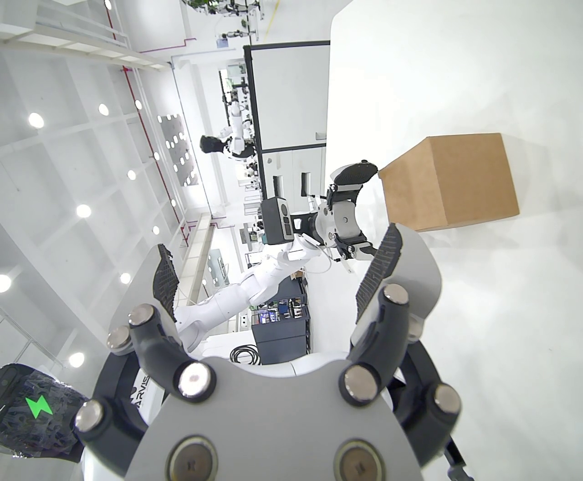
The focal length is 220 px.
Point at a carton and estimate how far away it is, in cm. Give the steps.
Pixel: (451, 183)
Opposite edges: (438, 136), (455, 227)
Apparent size = sqrt((455 - 438)^2 + (227 - 136)^2) = 93 px
Physical size ≈ 8.5 cm
Depth = focal length * physical size / apparent size = 220 * 8.5 / 93 = 20.1 cm
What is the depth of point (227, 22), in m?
4.246
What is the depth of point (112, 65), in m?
4.335
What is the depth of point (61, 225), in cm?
322.7
